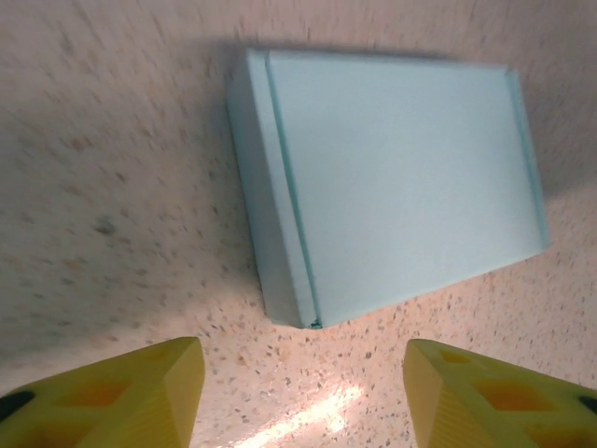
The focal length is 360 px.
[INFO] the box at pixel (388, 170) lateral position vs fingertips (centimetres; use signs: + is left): -3
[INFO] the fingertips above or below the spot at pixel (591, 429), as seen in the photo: above
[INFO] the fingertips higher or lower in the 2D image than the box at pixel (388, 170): lower
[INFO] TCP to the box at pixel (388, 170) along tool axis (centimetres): 8
